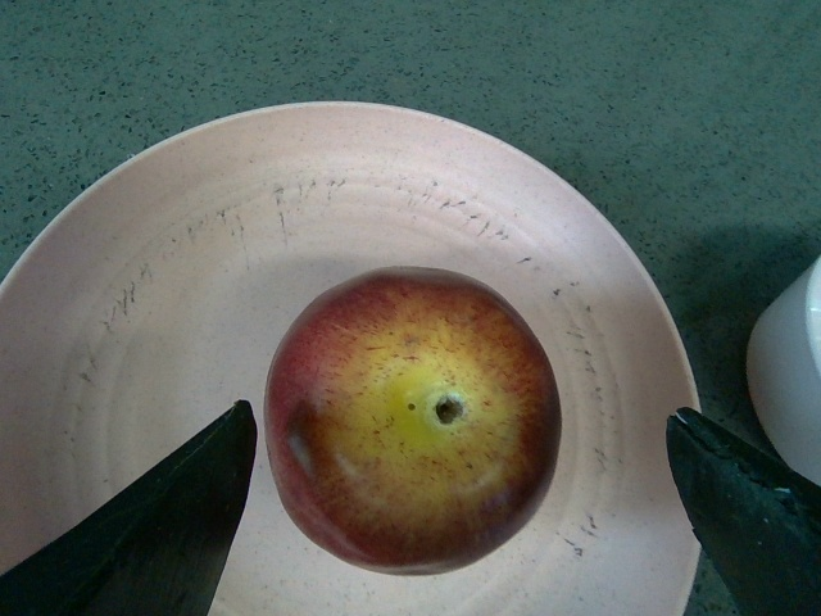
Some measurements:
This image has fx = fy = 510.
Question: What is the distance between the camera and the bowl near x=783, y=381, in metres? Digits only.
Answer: 0.182

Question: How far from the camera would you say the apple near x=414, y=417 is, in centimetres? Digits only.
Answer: 10.9

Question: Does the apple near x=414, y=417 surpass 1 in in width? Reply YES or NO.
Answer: YES.

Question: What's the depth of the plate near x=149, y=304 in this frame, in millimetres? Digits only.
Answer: 180

